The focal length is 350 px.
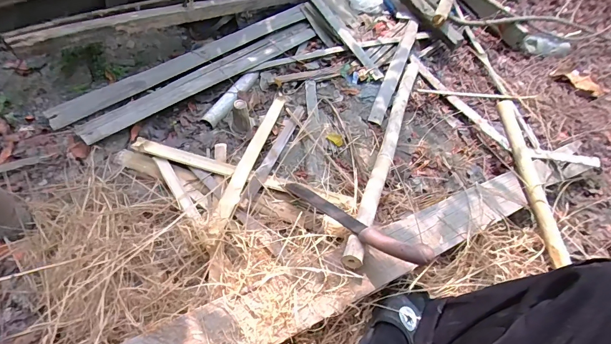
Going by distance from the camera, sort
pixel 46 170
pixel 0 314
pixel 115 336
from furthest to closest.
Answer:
pixel 46 170
pixel 0 314
pixel 115 336

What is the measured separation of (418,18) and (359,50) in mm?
384

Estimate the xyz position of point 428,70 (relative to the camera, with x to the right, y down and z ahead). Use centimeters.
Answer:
(46.7, -38.6, 132.1)

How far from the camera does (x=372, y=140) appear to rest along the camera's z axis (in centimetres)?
106.1

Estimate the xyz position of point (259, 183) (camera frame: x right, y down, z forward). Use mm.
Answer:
(-114, 27, 864)

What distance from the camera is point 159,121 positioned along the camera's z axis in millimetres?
1011

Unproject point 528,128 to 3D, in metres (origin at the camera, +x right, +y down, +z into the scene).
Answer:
(0.768, -0.150, 1.195)

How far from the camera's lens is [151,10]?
3.373 feet

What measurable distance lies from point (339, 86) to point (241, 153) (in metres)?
0.436

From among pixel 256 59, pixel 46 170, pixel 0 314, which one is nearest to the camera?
pixel 0 314

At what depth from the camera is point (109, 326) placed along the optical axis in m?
0.618

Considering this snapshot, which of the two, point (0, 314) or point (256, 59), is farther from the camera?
point (256, 59)

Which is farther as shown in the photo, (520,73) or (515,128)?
(520,73)

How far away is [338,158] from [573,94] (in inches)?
44.82

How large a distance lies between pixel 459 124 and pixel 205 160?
0.819 metres

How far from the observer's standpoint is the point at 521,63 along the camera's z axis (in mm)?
1502

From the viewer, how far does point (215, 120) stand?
104.0cm

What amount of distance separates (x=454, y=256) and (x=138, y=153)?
0.800m

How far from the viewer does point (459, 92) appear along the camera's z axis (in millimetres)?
1312

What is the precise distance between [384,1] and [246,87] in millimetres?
840

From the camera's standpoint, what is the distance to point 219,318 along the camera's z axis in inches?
22.51

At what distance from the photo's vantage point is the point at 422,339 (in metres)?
0.530

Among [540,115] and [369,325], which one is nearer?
[369,325]
